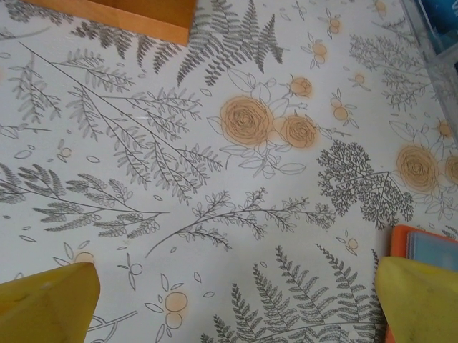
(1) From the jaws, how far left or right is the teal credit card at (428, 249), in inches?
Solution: 5.2 in right
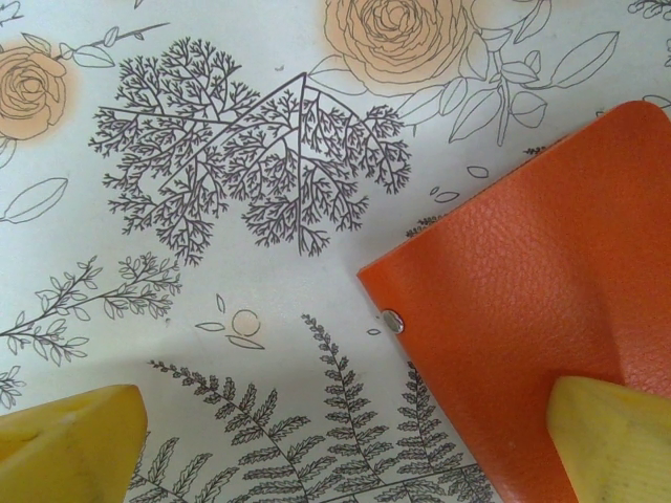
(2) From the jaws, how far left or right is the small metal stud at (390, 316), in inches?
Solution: 0.4 in right
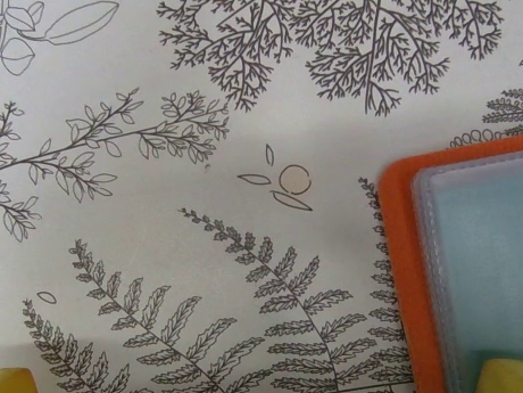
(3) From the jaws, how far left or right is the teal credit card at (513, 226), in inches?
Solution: 2.2 in right
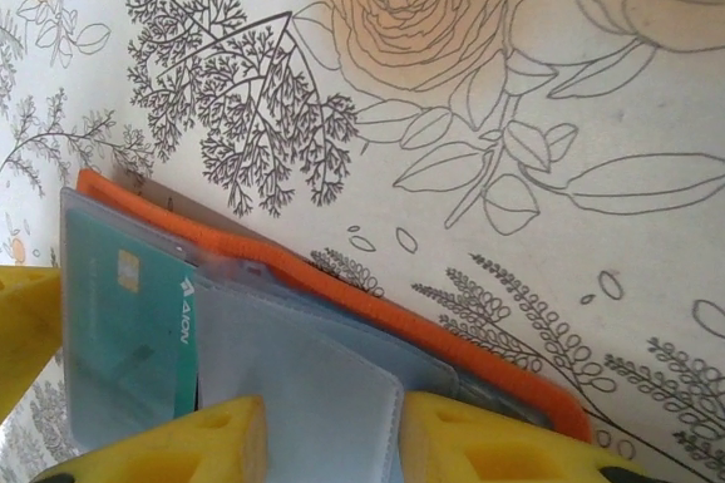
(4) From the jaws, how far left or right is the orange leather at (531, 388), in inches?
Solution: 1.3 in right
